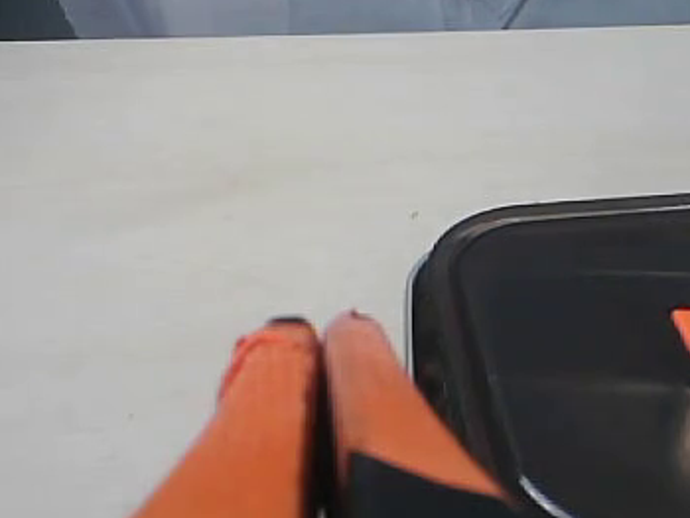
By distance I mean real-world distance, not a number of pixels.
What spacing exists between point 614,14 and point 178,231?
1.501 ft

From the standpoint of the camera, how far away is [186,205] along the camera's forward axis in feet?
1.667

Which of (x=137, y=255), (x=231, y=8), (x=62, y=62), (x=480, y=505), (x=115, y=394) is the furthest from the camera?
(x=231, y=8)

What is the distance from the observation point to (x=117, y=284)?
17.97 inches

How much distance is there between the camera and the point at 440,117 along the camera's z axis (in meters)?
0.588

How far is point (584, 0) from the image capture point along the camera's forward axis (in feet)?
2.531

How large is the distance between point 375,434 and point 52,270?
1.313 feet

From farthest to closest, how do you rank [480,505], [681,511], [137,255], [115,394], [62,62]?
[62,62] > [137,255] > [115,394] > [681,511] > [480,505]

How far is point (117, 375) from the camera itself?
0.410 m

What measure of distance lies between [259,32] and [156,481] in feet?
1.578

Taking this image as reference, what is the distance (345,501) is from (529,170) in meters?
0.468

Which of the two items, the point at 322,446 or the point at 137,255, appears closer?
the point at 322,446

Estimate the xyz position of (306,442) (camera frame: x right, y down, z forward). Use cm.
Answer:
(-0.4, 1.7, 9.4)

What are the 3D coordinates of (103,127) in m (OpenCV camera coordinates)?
(-0.145, -0.079, 0.573)

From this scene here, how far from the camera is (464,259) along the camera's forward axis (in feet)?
1.201

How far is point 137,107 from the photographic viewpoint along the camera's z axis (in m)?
0.594

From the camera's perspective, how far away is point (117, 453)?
0.377 m

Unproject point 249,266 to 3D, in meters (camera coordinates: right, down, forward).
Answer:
(-0.046, 0.004, 0.468)

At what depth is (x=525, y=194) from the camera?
1.701 feet

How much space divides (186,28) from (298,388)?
71.5 centimetres

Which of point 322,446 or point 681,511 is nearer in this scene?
point 322,446

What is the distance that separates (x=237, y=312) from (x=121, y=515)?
111 millimetres

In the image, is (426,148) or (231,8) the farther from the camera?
(231,8)
